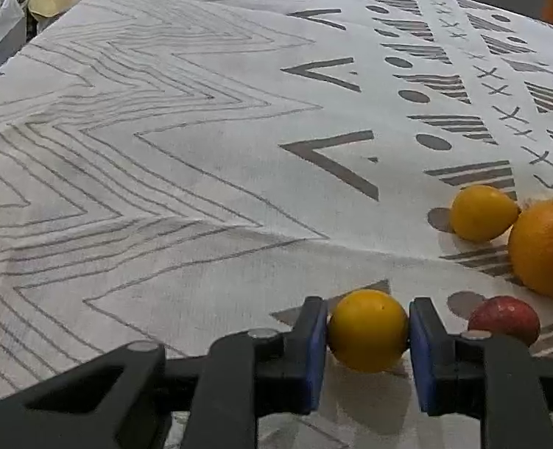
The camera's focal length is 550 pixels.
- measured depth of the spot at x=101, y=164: 0.215 meters
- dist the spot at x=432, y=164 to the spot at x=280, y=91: 0.087 meters
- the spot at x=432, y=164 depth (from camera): 0.243 meters
